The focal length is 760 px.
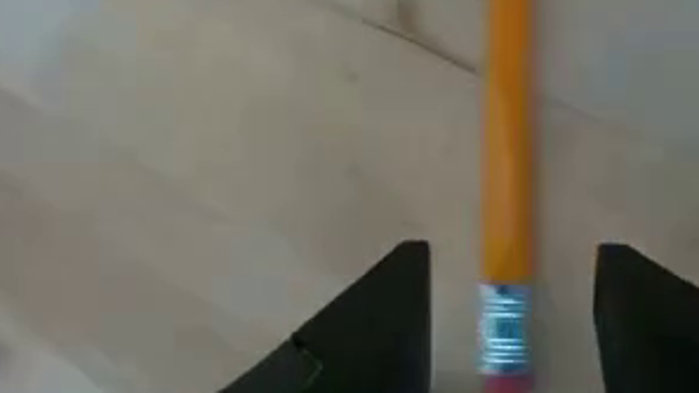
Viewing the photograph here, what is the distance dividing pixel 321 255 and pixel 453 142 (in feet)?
0.105

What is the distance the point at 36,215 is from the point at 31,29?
0.043 m

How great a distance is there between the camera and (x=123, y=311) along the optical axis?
0.162m

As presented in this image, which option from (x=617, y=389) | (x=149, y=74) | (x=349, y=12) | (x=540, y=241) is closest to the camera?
(x=617, y=389)

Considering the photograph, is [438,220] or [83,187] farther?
[83,187]

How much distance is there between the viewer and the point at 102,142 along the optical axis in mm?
169

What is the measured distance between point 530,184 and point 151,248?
7.9 cm

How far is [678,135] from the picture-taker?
0.112 m

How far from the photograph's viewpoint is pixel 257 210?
0.487 ft

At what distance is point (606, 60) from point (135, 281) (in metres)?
0.102

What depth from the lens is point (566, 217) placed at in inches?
4.72

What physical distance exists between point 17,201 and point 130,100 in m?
0.037

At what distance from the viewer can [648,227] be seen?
11.4 cm

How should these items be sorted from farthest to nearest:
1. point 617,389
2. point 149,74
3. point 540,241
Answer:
point 149,74, point 540,241, point 617,389

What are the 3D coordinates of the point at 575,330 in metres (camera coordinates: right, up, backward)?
(0.035, -0.021, -0.118)

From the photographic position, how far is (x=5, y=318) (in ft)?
0.582

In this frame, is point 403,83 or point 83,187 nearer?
point 403,83

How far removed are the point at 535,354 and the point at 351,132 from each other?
0.166 feet

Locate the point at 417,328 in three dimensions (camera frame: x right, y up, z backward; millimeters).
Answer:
(8, -15, -86)

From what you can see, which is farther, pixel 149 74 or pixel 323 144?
pixel 149 74

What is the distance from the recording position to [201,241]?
154 millimetres

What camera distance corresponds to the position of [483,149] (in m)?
0.127

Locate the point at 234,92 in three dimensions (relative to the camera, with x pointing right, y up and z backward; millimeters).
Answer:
(-22, 21, -153)
